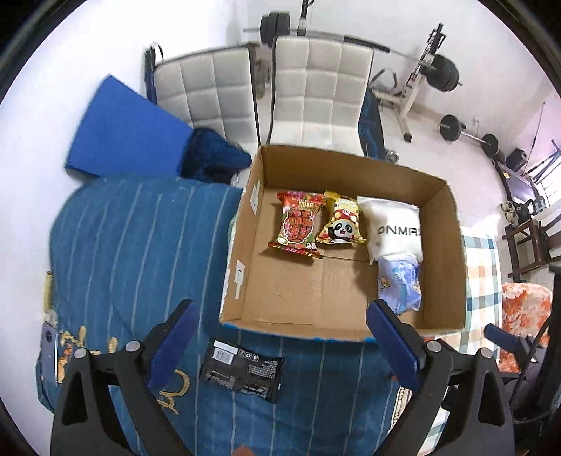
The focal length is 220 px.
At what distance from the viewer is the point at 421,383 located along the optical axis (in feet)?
0.159

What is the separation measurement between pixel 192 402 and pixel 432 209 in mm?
547

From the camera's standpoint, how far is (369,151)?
120.2cm

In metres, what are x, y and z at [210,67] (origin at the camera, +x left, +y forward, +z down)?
(0.243, 0.537, -0.582)

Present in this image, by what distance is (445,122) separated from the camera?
1430 millimetres

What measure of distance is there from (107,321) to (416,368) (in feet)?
1.504

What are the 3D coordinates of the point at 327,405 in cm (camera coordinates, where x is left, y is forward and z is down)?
(-7.5, 26.7, 27.3)

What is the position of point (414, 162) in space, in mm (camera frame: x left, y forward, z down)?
(-1027, 1365, -584)

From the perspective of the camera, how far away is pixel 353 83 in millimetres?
681

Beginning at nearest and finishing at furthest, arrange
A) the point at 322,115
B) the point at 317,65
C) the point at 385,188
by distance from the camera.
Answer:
1. the point at 385,188
2. the point at 317,65
3. the point at 322,115

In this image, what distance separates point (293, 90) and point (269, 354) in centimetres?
90.8

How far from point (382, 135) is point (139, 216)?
4.744ft

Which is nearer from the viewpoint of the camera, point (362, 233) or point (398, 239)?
point (398, 239)

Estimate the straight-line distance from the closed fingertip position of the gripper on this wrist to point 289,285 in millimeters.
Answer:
206

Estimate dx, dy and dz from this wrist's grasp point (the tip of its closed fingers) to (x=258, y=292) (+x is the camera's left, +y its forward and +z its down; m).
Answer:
(0.036, 0.197, 0.050)

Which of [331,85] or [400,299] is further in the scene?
[331,85]

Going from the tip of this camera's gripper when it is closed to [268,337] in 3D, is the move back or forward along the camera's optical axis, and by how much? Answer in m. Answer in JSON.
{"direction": "forward", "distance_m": 0.175}

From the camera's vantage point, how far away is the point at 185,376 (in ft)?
0.902

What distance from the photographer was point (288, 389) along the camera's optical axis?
10.96 inches

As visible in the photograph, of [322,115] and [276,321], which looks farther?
[322,115]

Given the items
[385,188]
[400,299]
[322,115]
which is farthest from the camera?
[322,115]

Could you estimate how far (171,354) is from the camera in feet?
0.242

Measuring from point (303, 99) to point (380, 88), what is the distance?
4.351 ft

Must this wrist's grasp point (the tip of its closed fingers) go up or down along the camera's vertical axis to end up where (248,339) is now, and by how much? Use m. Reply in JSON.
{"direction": "down", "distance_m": 0.122}

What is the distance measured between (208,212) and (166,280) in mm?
142

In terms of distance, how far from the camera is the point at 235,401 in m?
0.266

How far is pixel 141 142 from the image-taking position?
0.511m
